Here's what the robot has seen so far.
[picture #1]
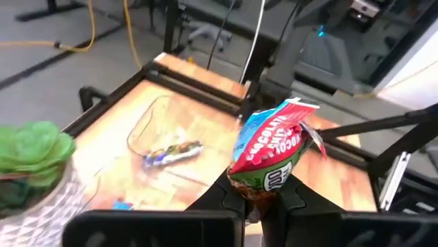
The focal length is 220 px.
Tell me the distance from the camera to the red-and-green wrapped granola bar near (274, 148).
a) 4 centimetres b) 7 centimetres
b
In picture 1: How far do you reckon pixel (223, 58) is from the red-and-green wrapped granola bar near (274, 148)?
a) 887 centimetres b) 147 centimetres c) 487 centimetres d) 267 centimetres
d
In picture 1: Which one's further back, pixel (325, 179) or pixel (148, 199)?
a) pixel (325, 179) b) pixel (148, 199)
a
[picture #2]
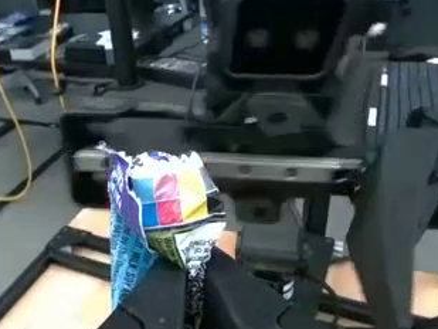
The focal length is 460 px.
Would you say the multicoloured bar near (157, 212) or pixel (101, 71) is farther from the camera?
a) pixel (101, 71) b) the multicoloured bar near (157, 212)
a
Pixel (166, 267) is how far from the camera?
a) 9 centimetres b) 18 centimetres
a
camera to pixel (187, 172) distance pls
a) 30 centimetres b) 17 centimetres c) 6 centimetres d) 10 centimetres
d
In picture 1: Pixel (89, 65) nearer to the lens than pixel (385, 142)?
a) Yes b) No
a
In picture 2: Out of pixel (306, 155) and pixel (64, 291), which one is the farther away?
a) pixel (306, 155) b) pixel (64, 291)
b
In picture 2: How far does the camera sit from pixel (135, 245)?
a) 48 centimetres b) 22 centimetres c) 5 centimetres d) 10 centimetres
d
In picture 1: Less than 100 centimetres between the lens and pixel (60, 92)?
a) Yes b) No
b
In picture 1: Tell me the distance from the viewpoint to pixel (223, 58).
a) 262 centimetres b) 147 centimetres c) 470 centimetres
a
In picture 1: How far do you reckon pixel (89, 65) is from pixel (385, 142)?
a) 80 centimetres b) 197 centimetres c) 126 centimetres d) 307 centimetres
d
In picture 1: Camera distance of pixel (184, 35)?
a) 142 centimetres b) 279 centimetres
b
